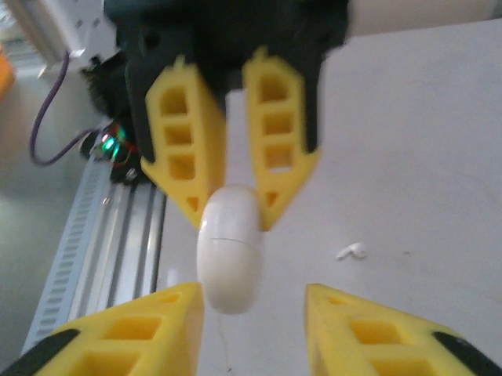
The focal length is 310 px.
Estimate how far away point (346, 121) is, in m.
0.483
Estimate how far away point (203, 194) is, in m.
0.114
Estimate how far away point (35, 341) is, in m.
0.317
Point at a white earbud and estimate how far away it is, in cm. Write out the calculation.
Position in the image: (351, 251)
Edge pixels: (339, 252), (366, 249)
Apparent size = √((366 - 339)² + (252 - 249)²) = 27 px
Physical size ≈ 2.9 cm
Distance = focal length · physical size / apparent size = 310 · 2.9 / 27 = 33.3 cm
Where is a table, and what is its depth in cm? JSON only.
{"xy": [408, 117], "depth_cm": 47.4}
